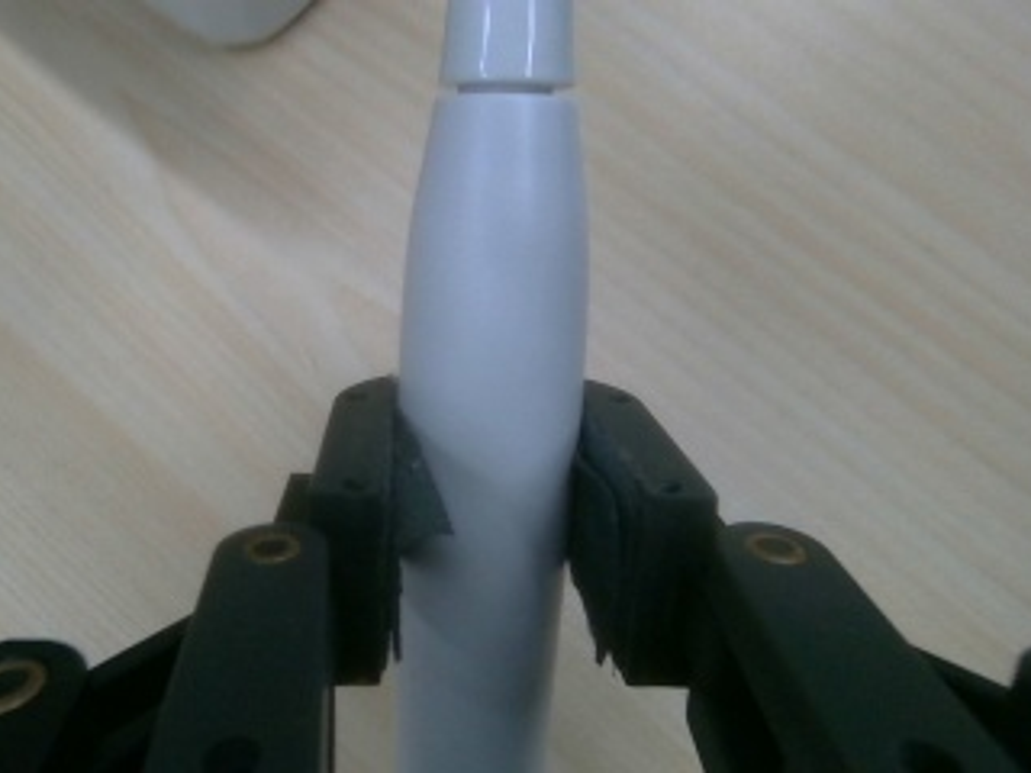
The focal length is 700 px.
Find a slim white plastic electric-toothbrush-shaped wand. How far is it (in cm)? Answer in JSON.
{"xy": [494, 307], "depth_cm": 8.2}
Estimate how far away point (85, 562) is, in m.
0.184
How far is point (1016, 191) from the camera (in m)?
0.195
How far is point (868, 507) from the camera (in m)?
0.181
